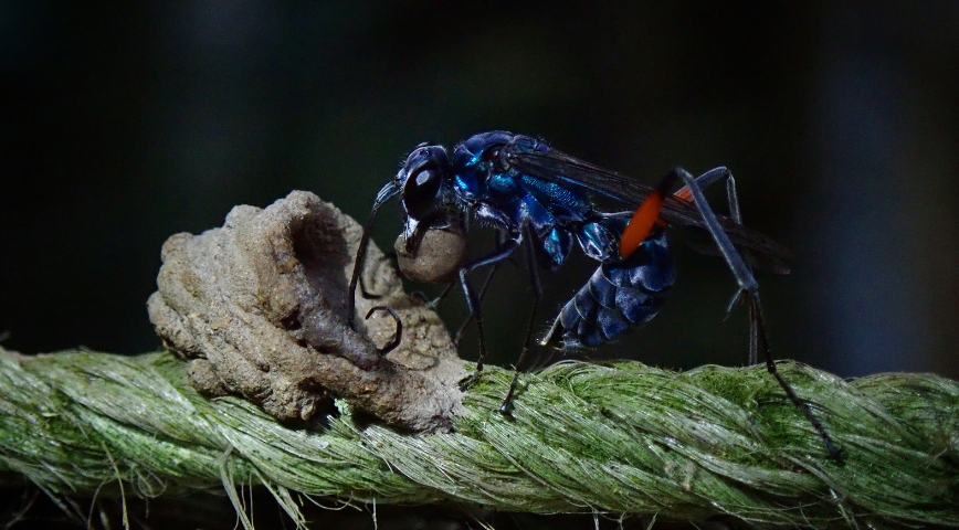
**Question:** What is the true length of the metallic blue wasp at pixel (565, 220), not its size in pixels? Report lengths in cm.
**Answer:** 2.2 cm.

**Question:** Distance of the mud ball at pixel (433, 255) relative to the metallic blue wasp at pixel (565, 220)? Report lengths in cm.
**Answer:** 1.0 cm.

